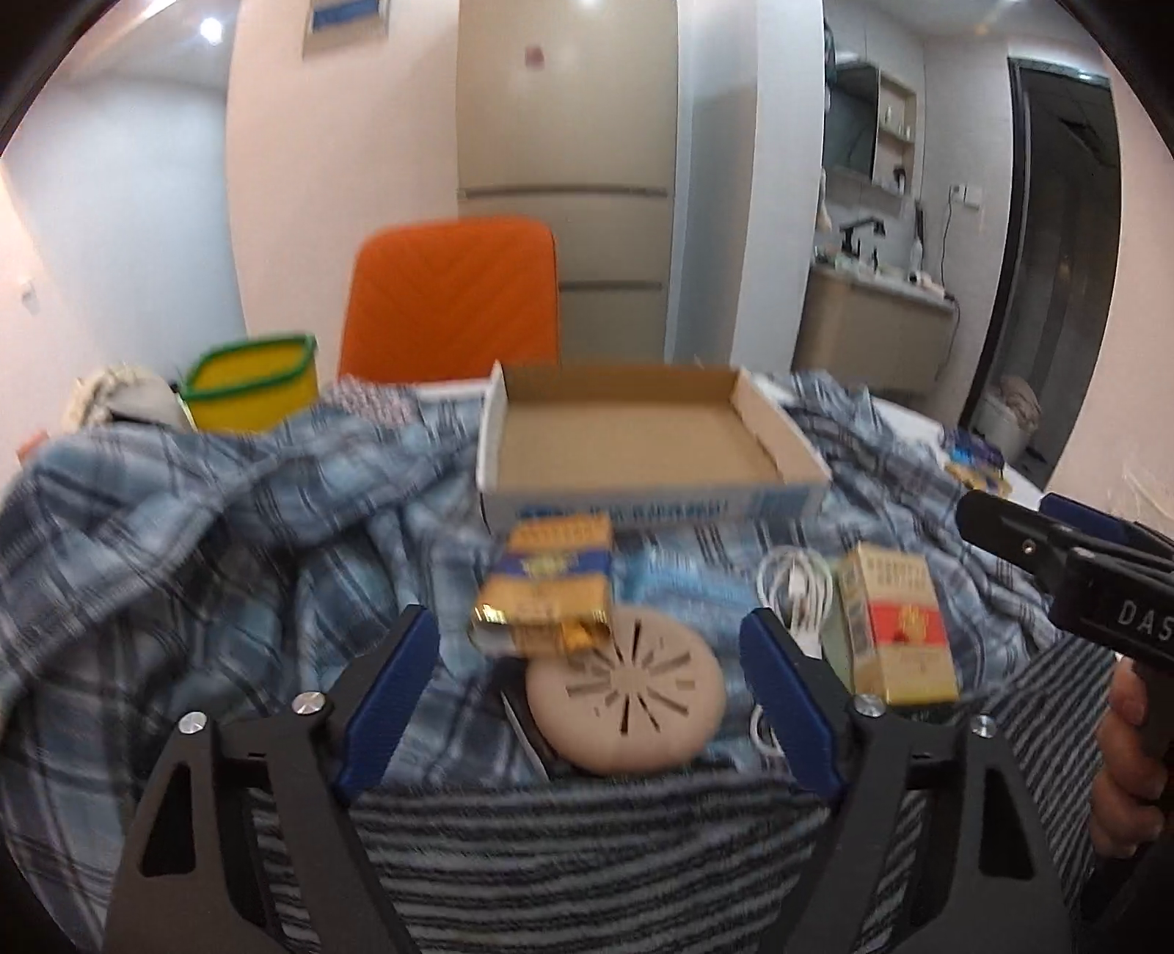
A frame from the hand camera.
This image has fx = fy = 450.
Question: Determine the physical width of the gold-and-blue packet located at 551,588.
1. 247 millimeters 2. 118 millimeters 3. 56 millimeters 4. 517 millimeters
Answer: 3.

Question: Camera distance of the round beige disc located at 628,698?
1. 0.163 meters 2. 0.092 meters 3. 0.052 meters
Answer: 1.

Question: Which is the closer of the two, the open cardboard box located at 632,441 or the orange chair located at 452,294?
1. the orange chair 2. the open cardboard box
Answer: 2.

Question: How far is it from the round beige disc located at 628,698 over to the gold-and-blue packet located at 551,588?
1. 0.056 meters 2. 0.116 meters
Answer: 1.

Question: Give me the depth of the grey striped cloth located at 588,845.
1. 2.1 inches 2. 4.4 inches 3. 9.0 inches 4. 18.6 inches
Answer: 2.

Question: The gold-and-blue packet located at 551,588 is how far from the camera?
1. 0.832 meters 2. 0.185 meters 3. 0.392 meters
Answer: 2.

